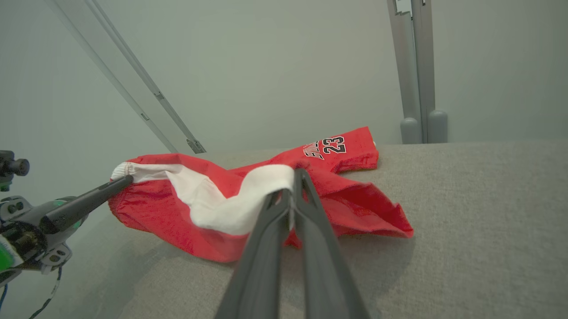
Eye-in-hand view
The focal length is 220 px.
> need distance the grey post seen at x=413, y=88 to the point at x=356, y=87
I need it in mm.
121 millimetres
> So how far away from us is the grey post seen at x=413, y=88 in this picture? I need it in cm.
46.5 centimetres
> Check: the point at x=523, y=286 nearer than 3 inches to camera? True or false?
false
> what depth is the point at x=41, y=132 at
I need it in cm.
67.0 centimetres
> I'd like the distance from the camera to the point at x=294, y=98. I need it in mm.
630 millimetres
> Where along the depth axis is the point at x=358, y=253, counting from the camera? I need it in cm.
18.0 centimetres
